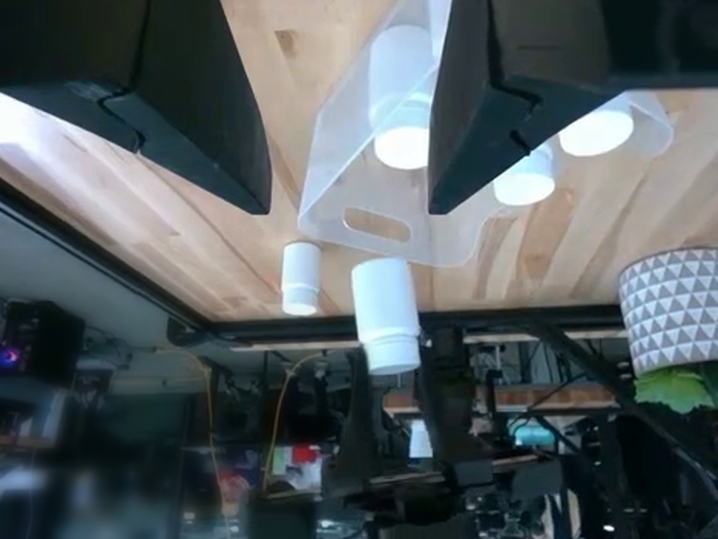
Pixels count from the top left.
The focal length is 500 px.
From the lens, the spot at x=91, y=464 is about 364.6 cm away.
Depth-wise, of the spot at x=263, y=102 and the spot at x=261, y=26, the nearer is the spot at x=261, y=26.
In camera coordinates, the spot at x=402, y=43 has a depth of 25.4 cm.
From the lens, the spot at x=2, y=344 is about 296.8 cm away.
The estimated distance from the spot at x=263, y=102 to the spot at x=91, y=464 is 407.6 cm.
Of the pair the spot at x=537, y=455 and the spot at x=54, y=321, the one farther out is the spot at x=54, y=321.
